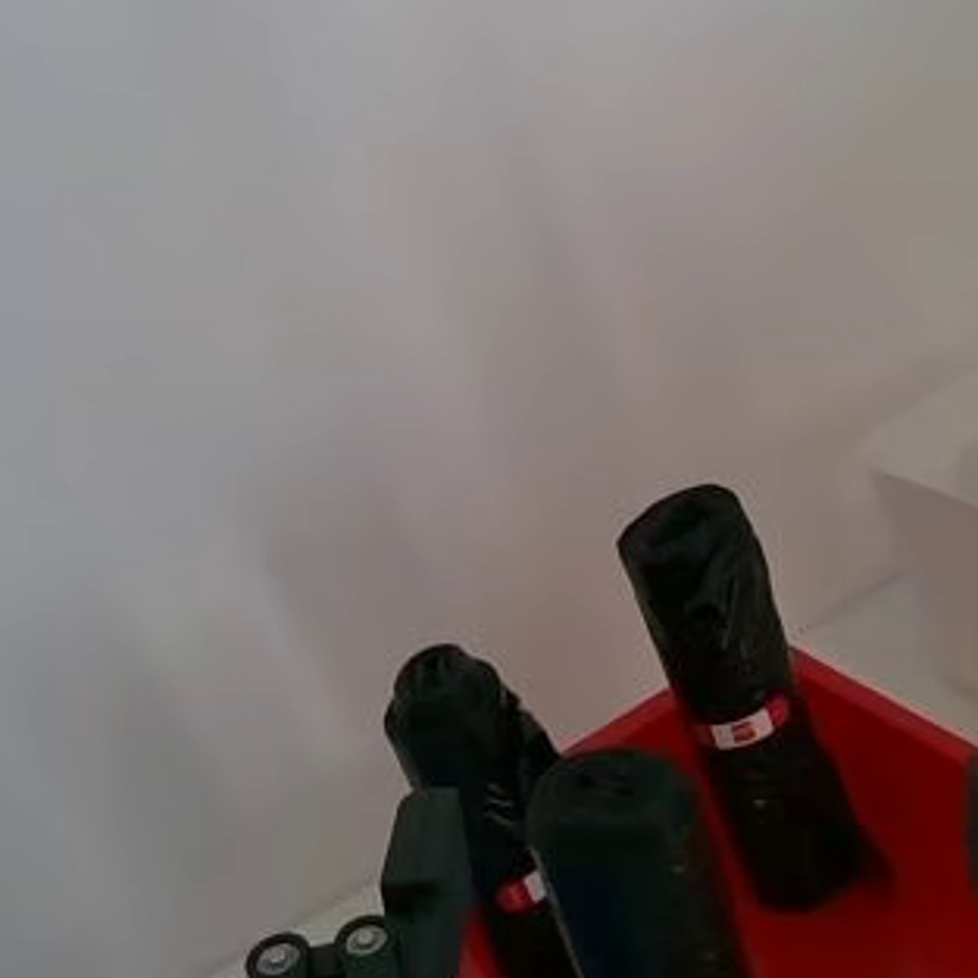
Q1. Width of the black roll at [692, 551] greater than 2 centimeters?
A1. yep

Q2. Tell me the distance between the camera and the black roll at [692, 551]. Measure in centimetres.
A2. approx. 39.2 centimeters

